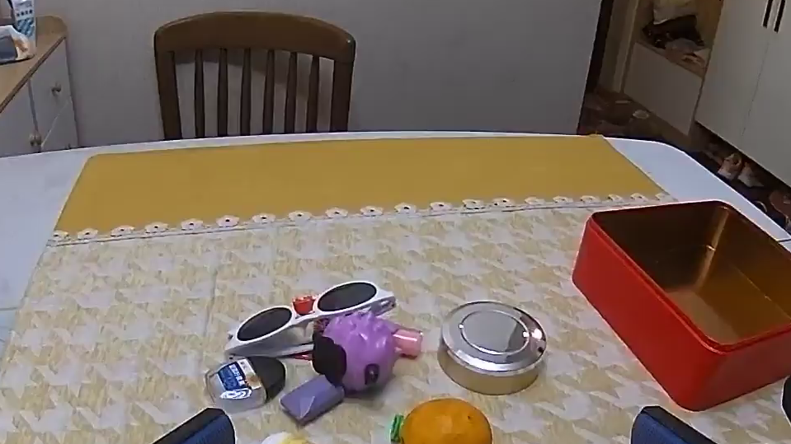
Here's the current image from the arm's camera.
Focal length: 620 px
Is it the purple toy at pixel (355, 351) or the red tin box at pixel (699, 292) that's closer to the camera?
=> purple toy
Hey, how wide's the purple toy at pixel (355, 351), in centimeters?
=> 5.5
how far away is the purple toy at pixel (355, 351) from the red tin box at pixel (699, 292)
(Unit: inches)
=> 13.6
